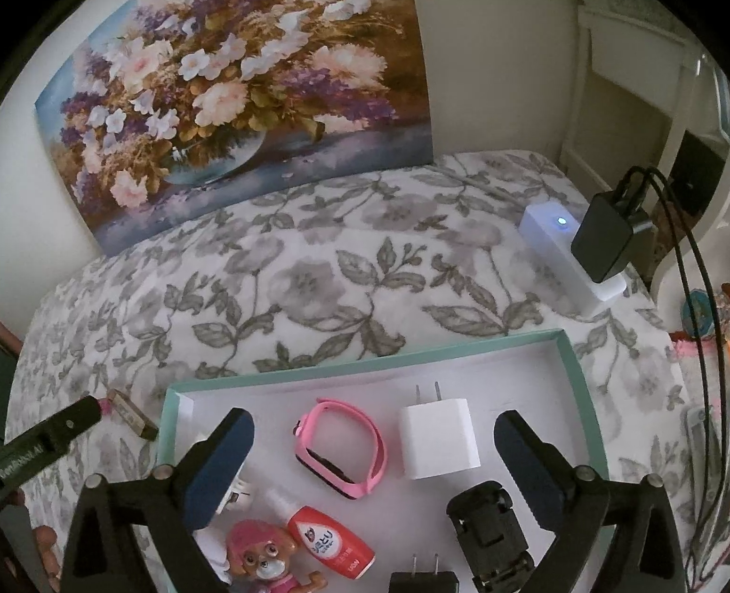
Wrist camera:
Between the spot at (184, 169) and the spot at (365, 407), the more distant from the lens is the spot at (184, 169).
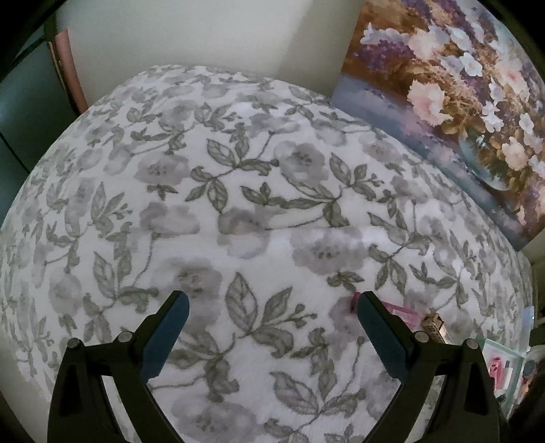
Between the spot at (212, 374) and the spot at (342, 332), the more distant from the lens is the spot at (342, 332).
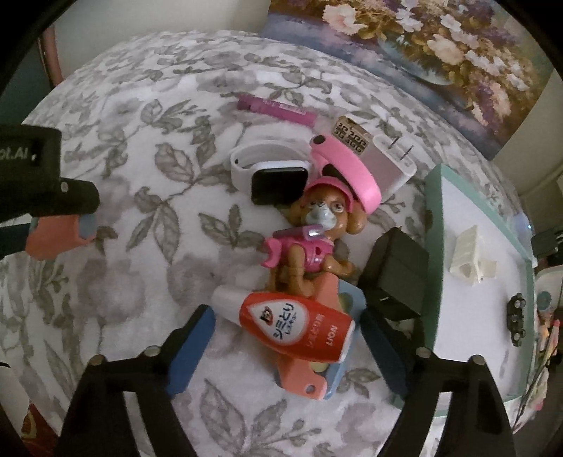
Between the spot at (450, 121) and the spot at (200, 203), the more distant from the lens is the spot at (450, 121).
